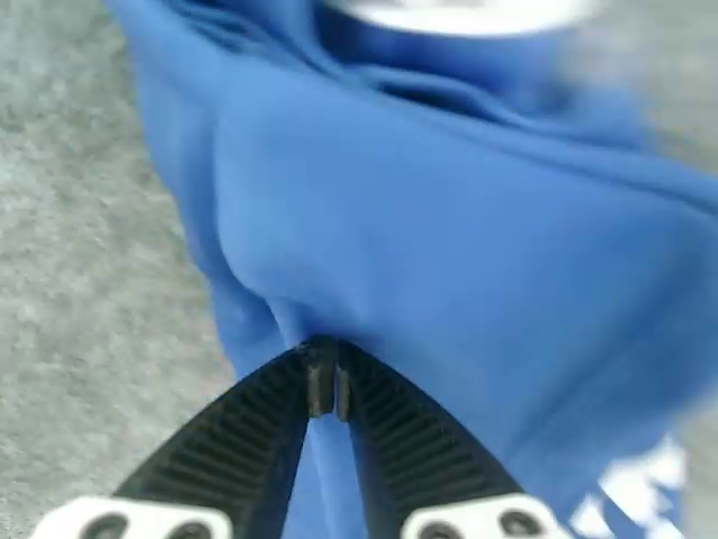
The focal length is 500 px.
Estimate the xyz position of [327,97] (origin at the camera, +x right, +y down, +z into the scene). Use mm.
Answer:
(-8, -32, 95)

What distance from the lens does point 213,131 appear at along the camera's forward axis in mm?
100

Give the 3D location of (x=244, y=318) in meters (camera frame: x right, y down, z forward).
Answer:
(-0.032, 0.012, 0.128)

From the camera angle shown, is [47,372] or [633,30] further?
[47,372]

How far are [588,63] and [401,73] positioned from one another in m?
0.036

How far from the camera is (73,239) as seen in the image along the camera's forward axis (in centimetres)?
12.5

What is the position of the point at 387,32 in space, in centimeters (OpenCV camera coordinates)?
(0.3, -4.3, 9.2)

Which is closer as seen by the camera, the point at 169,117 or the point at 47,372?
the point at 169,117

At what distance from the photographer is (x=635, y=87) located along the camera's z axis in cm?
9.9

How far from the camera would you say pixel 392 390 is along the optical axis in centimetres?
10.9

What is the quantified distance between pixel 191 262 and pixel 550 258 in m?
0.085

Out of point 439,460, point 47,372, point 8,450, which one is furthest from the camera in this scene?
point 8,450

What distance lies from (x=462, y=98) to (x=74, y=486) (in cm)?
17.9

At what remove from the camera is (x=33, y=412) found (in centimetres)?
15.7

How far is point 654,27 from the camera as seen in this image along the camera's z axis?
0.094 m

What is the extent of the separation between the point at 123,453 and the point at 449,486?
12.5 centimetres

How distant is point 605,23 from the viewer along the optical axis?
0.094 meters

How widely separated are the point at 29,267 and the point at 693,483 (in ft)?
0.648

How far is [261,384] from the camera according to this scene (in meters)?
0.108

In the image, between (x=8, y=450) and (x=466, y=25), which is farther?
(x=8, y=450)

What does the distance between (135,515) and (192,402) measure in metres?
0.082

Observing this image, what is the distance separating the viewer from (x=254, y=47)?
93mm

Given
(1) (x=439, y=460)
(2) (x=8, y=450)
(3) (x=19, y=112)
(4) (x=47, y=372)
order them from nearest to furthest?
(1) (x=439, y=460)
(3) (x=19, y=112)
(4) (x=47, y=372)
(2) (x=8, y=450)
